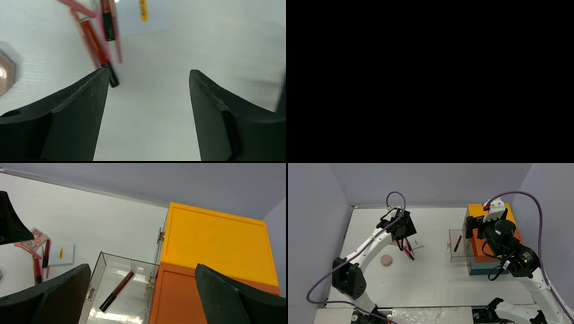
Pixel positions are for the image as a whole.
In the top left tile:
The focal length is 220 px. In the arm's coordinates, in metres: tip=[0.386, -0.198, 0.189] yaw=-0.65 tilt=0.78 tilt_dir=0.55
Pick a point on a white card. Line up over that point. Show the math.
White card: at (142, 7)
Where the gripper would land: (112, 41)
Gap right in the image ≈ 0.039 m
Gap up in the image ≈ 0.047 m
Image right, in the arm's axes = (cos(yaw), sin(yaw)) = (cos(-0.65), sin(-0.65)) = (0.796, -0.605)
Image up, in the arm's axes = (-sin(yaw), cos(yaw)) = (0.605, 0.796)
Move = gap right · image right + gap up · image up = 0.039 · (0.796, -0.605) + 0.047 · (0.605, 0.796) = (0.059, 0.014) m
Target = tip + move = (0.386, -0.198) + (0.059, 0.014) = (0.445, -0.184) m
Length of the move = √(0.059² + 0.014²) = 0.061 m
Lined up to begin with (within 0.02 m)? 0.061 ≥ 0.02, so no
